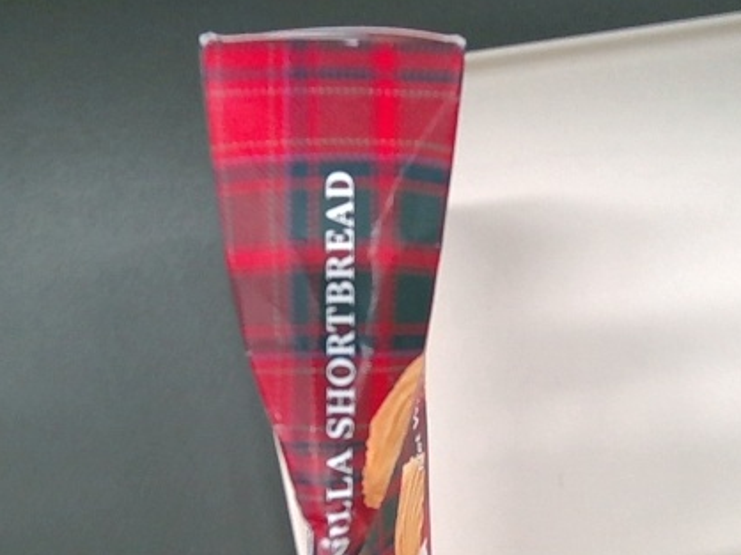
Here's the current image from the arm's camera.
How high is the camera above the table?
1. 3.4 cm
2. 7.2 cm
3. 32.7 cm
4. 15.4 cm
3
